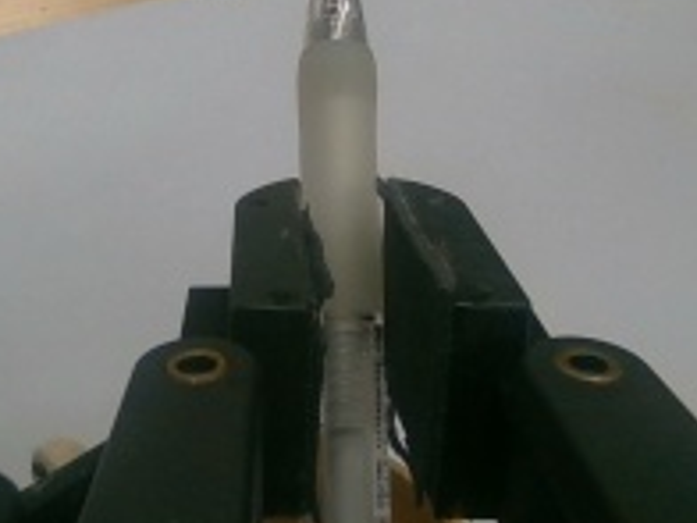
camera-to-slim frosted translucent plastic pen @ (339,144) distance: 0.100 m
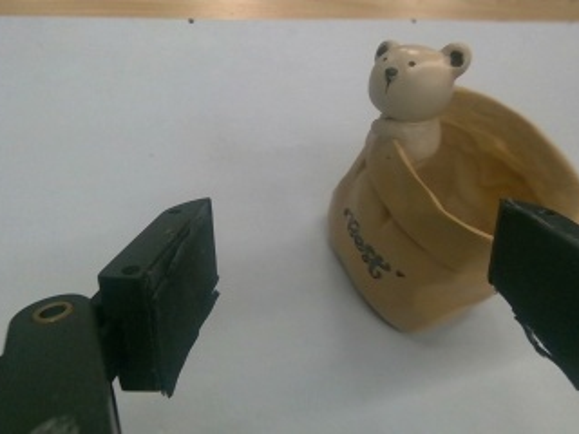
camera-to-spot at pixel (489,127) distance: 0.159 m
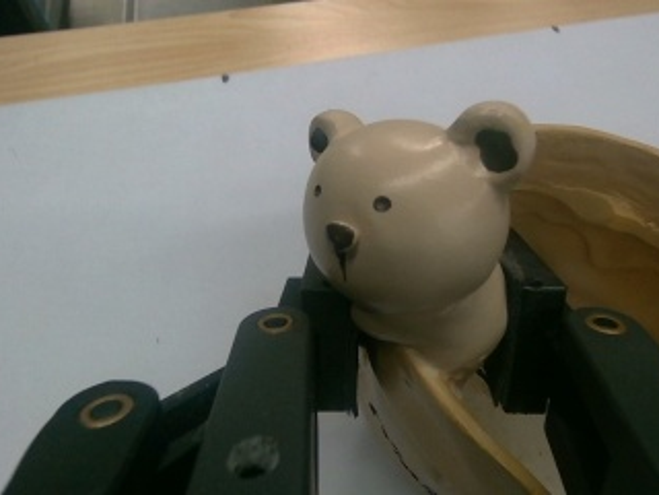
camera-to-spot at pixel (62,130) distance: 0.225 m
